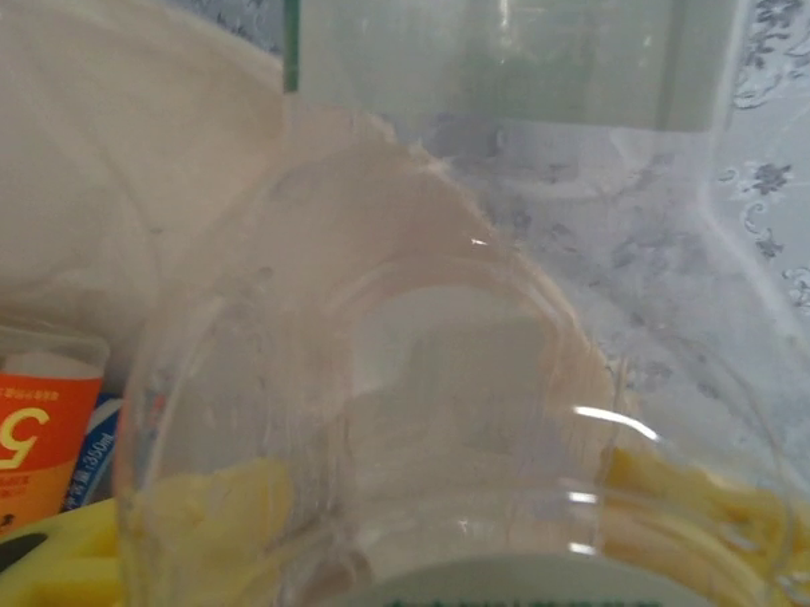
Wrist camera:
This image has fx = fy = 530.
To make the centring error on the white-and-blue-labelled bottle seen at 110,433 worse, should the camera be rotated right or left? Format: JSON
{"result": "right"}
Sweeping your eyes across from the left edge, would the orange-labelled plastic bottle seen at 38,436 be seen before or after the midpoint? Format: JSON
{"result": "before"}
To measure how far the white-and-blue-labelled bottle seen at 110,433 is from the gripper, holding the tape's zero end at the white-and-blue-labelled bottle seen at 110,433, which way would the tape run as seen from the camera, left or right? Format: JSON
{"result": "right"}
